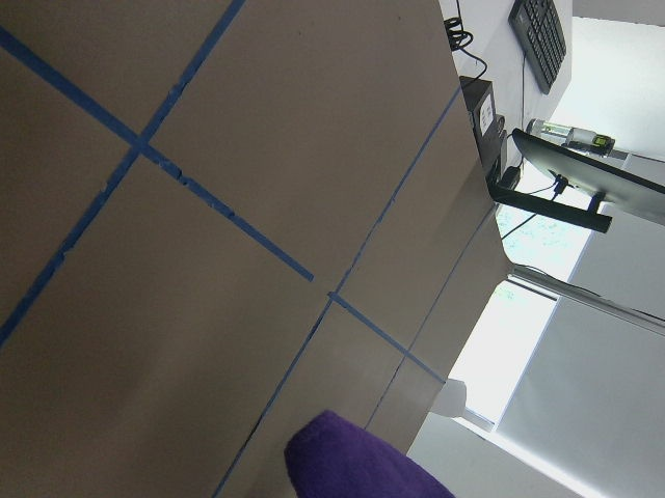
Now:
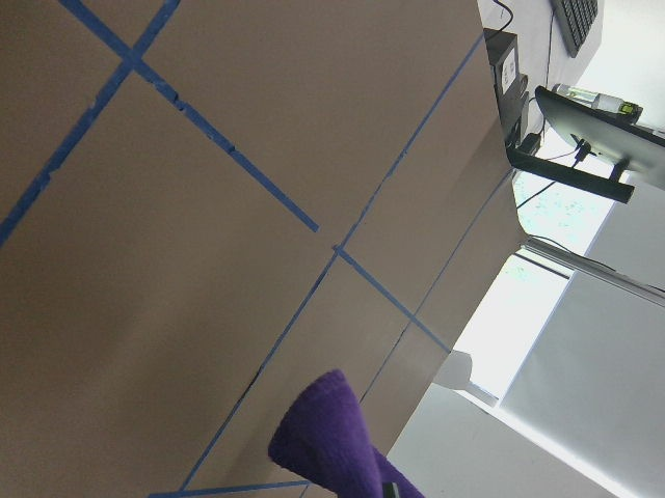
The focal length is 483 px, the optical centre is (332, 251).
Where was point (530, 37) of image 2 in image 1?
[504, 80]
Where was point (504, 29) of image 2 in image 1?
[480, 77]
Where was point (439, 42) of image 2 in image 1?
[419, 97]
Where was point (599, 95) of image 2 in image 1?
[572, 129]
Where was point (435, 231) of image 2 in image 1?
[424, 269]
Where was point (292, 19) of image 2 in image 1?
[284, 93]
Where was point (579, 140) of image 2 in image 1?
[556, 175]
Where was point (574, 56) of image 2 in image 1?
[546, 93]
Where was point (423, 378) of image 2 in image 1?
[420, 409]
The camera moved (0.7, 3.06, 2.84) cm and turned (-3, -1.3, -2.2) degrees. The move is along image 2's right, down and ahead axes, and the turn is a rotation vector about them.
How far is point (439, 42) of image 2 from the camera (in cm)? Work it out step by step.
Match in image 1: (419, 97)
Lens distortion: small
Corrected for the turn = (419, 97) rotated by (3, 1.3, 2.2) degrees = (439, 72)
Disparity in y = 72 − 42 = 30 px
Pixels from centre = 72 − 251 = -179 px
Depth = (focal length × move down − pixels from centre × move ahead) ÷ disparity = (483 × 3.06 − (-179) × 2.84) ÷ 30 = (1477.98 − (-508.36)) ÷ 30 = 1986.34 ÷ 30 = 66.2 cm
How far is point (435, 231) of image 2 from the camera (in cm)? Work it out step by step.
Match in image 1: (424, 269)
Lens distortion: small
Corrected for the turn = (424, 269) rotated by (3, 1.3, 2.2) degrees = (435, 247)
Disparity in y = 247 − 231 = 16 px
Pixels from centre = 247 − 251 = -4 px
Depth = (focal length × move down − pixels from centre × move ahead) ÷ disparity = (483 × 3.06 − (-4) × 2.84) ÷ 16 = (1477.98 − (-11.36)) ÷ 16 = 1489.34 ÷ 16 = 93.1 cm
